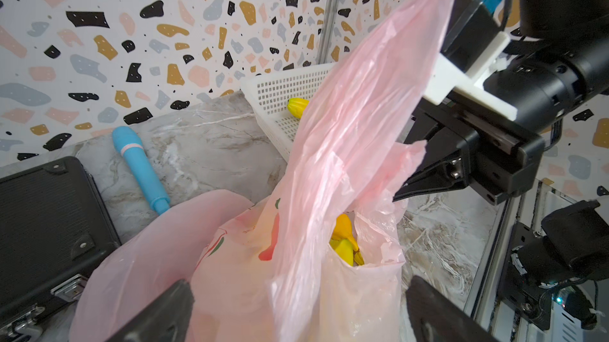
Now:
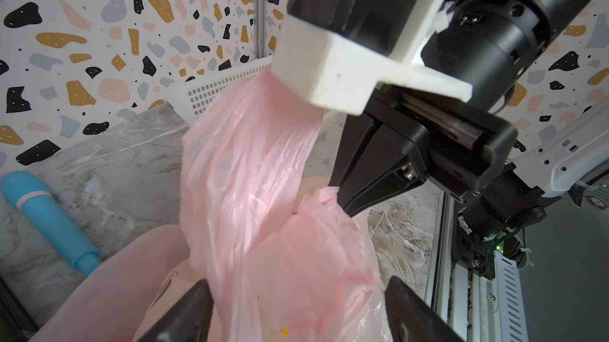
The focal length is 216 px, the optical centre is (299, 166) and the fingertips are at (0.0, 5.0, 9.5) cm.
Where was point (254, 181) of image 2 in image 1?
[340, 138]
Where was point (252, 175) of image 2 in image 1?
[341, 132]
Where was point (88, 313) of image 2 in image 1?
[161, 240]
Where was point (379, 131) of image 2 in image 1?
[441, 131]
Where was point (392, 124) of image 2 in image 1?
[452, 127]
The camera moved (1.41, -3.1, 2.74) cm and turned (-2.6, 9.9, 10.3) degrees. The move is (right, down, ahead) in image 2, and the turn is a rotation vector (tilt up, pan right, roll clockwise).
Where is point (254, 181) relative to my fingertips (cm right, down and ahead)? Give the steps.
In image 1: (340, 138)
Lens distortion: small
Without the rotation = (340, 138) rotated by (2.6, -9.9, -10.3) degrees = (296, 125)
Disparity in y = 125 - 181 = -56 px
Pixels from centre = 125 - 166 = -41 px
Depth = (focal length * move down - pixels from centre * move ahead) / disparity = (216 * (-3.1) - (-41) * 2.74) / (-56) = (-669.6 - (-112.34)) / (-56) = -557.26 / (-56) = 10.0 cm
Right of the camera = (x - centre x) * depth / focal length = (254 - 299) * 10.0 / 216 = -2.1 cm
Down from the camera = (y - centre y) * depth / focal length = (181 - 166) * 10.0 / 216 = 0.7 cm
Offset = (right, down, depth) - fingertips = (-2.1, 0.7, 10.0) - (0.0, 5.0, 9.5) = (-2.1, -4.3, 0.5) cm
Between the fingers? no
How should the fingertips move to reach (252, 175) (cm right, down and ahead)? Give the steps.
In image 1: (341, 132)
Lens distortion: small
Without the rotation = (341, 132) rotated by (2.6, -9.9, -10.3) degrees = (296, 119)
Disparity in y = 119 - 175 = -56 px
Pixels from centre = 119 - 166 = -47 px
Depth = (focal length * move down - pixels from centre * move ahead) / disparity = (216 * (-3.1) - (-47) * 2.74) / (-56) = (-669.6 - (-128.78)) / (-56) = -540.82 / (-56) = 9.7 cm
Right of the camera = (x - centre x) * depth / focal length = (252 - 299) * 9.7 / 216 = -2.1 cm
Down from the camera = (y - centre y) * depth / focal length = (175 - 166) * 9.7 / 216 = 0.4 cm
Offset = (right, down, depth) - fingertips = (-2.1, 0.4, 9.7) - (0.0, 5.0, 9.5) = (-2.1, -4.6, 0.2) cm
Between the fingers? no
